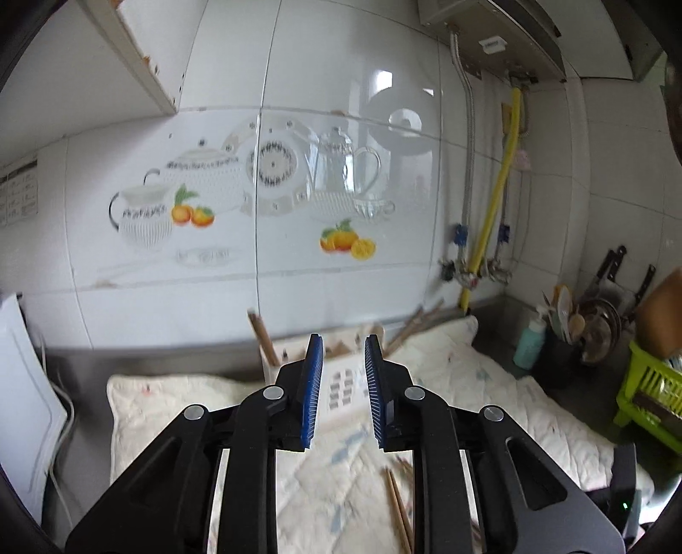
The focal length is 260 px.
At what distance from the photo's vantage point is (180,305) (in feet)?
1.128

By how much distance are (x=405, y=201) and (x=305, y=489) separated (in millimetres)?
477

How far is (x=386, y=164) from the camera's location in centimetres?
41.1

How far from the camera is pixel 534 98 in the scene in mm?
448

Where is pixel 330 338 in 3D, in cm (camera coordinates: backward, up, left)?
(-39.4, -9.6, 2.1)

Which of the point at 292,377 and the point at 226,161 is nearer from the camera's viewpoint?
the point at 292,377

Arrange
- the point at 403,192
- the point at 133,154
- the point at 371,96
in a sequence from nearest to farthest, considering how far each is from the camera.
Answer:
1. the point at 133,154
2. the point at 371,96
3. the point at 403,192

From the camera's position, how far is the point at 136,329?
320mm

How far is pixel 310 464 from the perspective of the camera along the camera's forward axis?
296mm

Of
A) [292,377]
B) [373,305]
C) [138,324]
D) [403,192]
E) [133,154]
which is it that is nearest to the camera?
[292,377]

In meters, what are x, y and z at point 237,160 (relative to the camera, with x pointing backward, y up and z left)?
(-0.319, 0.159, 0.148)

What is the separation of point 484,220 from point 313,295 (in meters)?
0.424

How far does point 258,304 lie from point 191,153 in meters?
0.250

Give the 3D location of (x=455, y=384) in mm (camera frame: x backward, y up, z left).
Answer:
(-471, -222, -228)

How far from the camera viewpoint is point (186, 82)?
0.806 feet

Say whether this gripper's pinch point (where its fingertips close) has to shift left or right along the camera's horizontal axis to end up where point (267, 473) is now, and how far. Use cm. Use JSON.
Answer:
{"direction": "left", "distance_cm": 1.7}

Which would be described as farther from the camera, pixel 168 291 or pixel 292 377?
pixel 168 291

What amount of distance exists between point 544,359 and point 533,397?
138 millimetres

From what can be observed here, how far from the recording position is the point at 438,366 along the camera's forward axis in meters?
0.530

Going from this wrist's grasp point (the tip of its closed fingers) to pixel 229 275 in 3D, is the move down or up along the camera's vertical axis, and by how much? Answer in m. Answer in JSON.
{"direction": "up", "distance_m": 0.035}

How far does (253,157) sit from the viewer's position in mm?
327

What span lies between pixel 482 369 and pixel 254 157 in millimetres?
608

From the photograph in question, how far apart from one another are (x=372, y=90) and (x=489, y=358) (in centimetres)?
62.5

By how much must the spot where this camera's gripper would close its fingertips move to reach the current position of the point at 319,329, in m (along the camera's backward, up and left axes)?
(-0.323, -0.059, 0.043)

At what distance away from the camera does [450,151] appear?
1.487 ft

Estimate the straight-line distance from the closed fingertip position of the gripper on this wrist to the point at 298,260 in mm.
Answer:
286

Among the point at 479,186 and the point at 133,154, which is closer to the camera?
the point at 133,154
